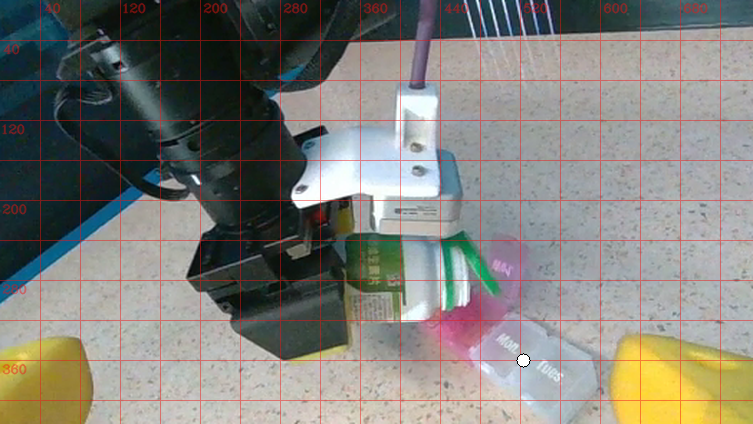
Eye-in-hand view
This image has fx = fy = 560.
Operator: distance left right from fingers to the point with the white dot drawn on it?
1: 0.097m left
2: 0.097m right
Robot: 2
